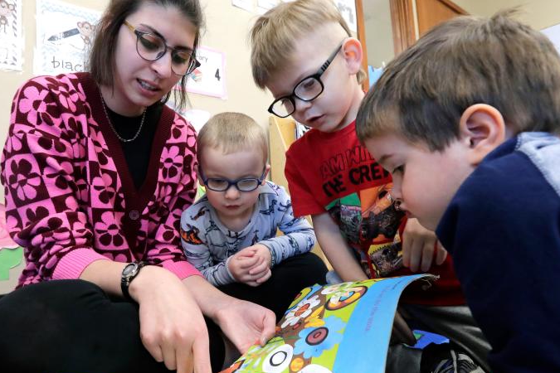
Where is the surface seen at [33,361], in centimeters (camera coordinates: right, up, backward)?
(-28, -20, -46)

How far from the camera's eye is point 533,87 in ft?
1.64

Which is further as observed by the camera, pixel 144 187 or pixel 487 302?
pixel 144 187

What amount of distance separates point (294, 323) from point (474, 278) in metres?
0.32

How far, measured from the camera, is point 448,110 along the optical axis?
0.50m

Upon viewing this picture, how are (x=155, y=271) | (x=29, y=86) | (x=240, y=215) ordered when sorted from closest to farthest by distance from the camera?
(x=155, y=271) → (x=29, y=86) → (x=240, y=215)

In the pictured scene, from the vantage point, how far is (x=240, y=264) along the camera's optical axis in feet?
2.61

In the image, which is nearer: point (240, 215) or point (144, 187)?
point (144, 187)

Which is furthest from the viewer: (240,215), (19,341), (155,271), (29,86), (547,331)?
(240,215)

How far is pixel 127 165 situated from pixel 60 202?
0.54 feet

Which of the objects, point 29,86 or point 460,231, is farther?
point 29,86

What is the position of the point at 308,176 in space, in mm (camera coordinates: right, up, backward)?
(57, 21, -914)

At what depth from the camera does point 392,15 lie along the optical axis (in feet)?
9.31

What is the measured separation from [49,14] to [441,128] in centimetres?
123

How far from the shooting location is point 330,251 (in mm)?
901

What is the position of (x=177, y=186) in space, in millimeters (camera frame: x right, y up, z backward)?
(-214, 1, -878)

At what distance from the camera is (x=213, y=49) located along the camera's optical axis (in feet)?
5.54

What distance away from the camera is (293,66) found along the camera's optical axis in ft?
2.72

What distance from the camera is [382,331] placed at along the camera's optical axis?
514 mm

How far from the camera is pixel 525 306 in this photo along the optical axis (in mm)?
375

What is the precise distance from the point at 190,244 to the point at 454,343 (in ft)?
1.75

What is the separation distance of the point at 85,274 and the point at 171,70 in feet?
1.24

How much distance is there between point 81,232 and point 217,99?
1.12 metres
